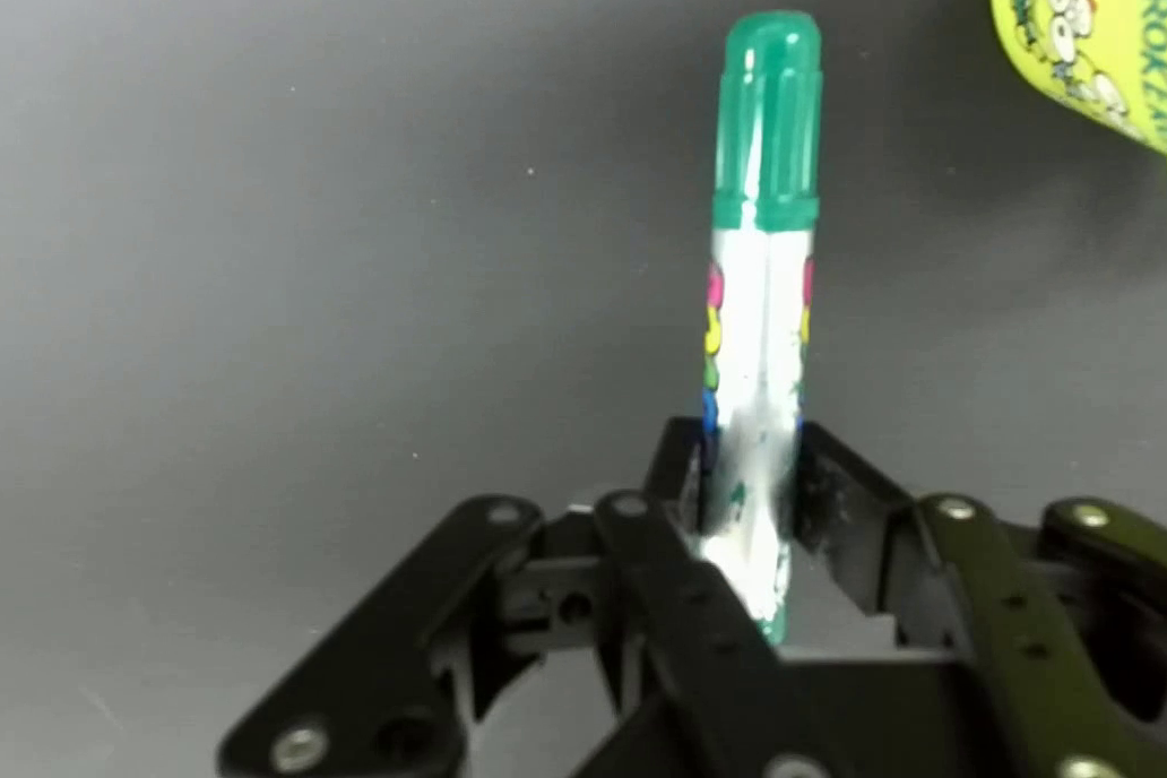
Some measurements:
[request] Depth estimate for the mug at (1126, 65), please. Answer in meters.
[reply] The mug at (1126, 65) lies at roughly 0.161 m from the camera.
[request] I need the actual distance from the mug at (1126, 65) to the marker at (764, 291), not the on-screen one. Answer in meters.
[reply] From the mug at (1126, 65) to the marker at (764, 291) it is 0.087 m.
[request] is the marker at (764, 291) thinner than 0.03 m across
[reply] Yes
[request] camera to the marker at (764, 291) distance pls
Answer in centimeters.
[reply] In camera coordinates, the marker at (764, 291) has a depth of 14.8 cm.
